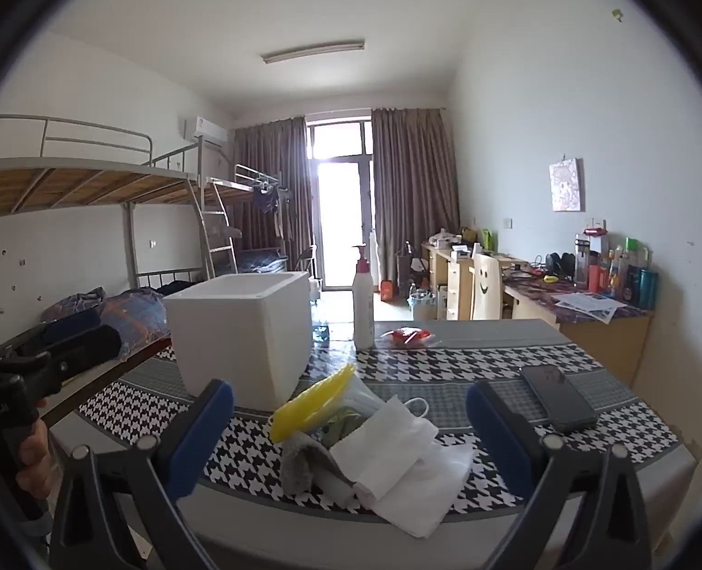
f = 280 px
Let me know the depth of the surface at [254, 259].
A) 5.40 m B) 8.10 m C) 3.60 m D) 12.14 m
C
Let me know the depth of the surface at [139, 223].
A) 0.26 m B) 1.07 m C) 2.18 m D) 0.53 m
C
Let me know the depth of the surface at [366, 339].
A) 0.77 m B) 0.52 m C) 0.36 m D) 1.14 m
B
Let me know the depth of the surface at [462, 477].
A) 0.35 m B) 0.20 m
B
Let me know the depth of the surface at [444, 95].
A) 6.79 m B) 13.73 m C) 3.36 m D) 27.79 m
C
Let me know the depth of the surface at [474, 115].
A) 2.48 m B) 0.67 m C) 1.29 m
A
